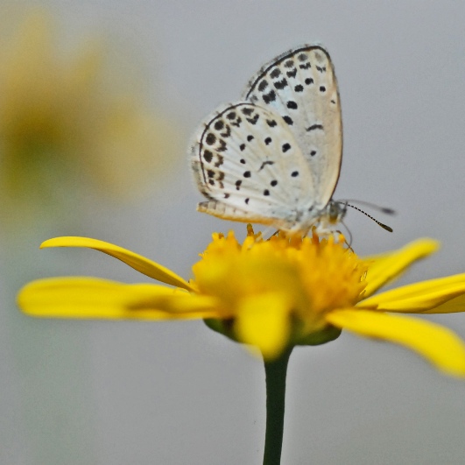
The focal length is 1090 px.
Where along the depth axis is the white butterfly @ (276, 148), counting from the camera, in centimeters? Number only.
10.4
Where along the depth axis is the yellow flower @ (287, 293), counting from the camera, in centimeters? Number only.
8.9
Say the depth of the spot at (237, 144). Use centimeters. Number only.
10.5
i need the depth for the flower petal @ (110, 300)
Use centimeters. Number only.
8.5
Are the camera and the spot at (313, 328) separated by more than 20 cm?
No.
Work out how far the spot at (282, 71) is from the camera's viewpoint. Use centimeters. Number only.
10.4
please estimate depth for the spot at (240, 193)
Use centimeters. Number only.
10.3
